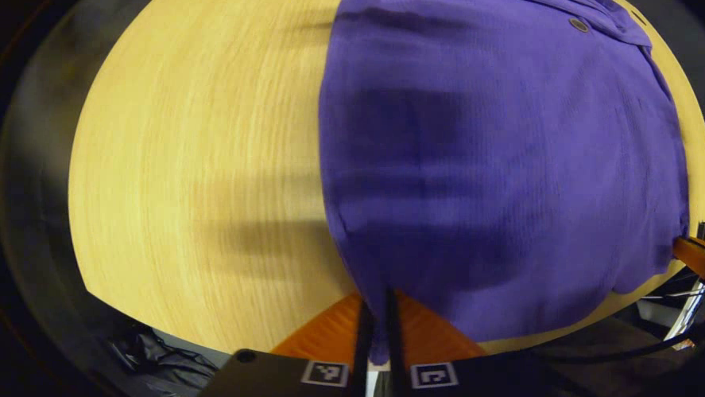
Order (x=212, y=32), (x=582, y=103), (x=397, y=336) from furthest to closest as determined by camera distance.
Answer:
1. (x=212, y=32)
2. (x=582, y=103)
3. (x=397, y=336)

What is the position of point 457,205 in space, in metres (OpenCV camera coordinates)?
(0.059, 0.005, 0.135)

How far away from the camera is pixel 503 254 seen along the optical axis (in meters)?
0.130

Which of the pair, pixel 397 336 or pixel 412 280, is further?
pixel 412 280

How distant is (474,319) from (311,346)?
10.5cm

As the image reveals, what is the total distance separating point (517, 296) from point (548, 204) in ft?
0.234

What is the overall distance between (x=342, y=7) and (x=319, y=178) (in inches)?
6.10

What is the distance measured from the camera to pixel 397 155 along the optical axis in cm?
13.9

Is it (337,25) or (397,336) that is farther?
(337,25)

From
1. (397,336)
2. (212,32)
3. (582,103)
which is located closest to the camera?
(397,336)

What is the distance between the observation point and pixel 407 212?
5.44 inches

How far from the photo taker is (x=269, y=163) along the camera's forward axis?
0.146 meters

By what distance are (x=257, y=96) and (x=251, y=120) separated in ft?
0.064

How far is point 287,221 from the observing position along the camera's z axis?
145mm

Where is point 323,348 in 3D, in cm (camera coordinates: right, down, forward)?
(-1.3, 6.8, 8.5)

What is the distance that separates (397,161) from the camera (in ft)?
0.456

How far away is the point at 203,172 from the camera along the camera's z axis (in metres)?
0.150

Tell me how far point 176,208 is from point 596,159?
12.32 inches

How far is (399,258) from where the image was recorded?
0.138m

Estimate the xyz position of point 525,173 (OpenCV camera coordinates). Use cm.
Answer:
(10.6, -1.8, 13.0)

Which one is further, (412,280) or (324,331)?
(412,280)

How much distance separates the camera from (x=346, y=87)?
0.472ft
